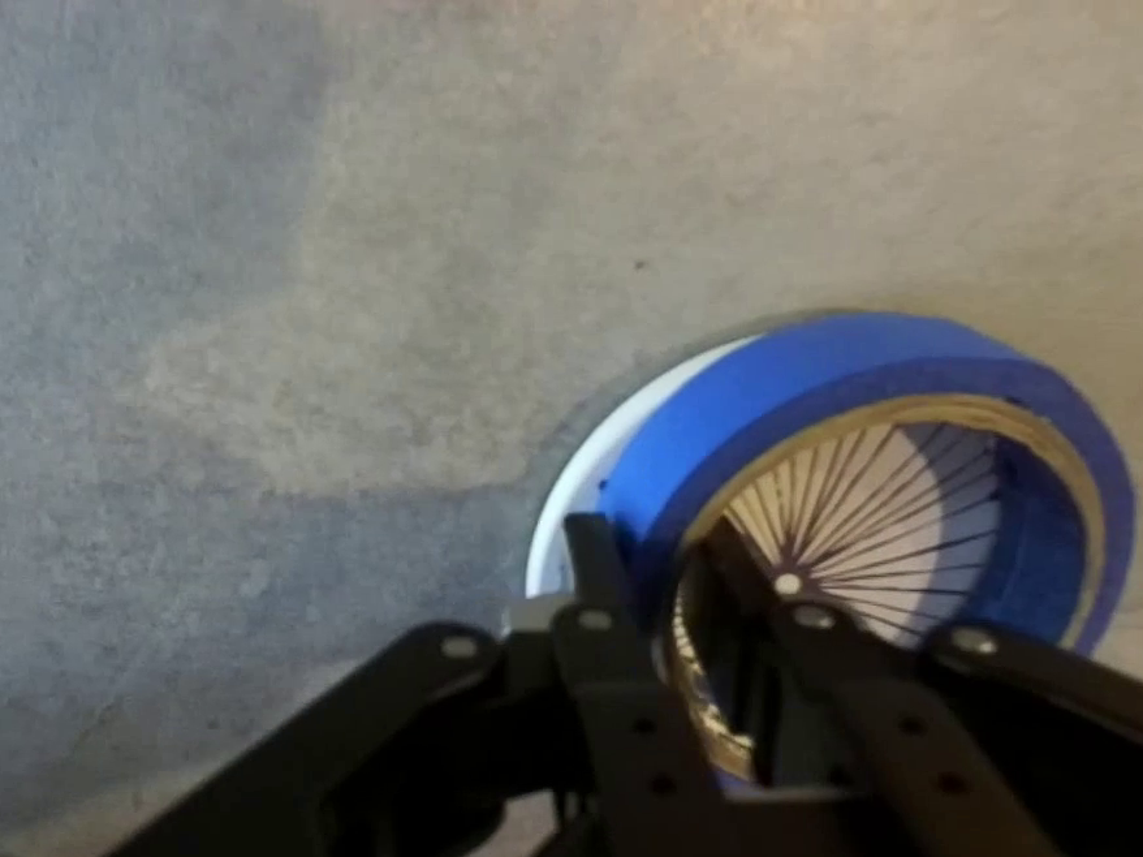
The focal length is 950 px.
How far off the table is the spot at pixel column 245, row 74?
0.000 m
